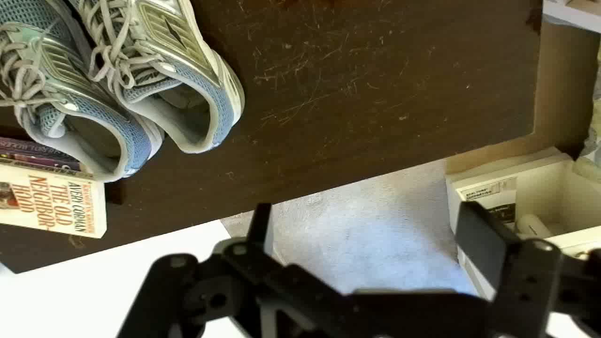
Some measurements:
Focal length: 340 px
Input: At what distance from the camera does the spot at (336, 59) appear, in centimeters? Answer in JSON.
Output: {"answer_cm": 44}
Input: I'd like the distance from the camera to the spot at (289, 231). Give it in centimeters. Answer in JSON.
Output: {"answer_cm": 174}
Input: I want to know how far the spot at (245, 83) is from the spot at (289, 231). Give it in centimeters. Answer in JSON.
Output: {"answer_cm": 135}
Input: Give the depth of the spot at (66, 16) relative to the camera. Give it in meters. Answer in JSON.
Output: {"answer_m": 0.38}
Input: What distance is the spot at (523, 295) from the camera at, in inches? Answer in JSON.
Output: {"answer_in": 3}
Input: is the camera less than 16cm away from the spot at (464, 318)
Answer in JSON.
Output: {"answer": true}
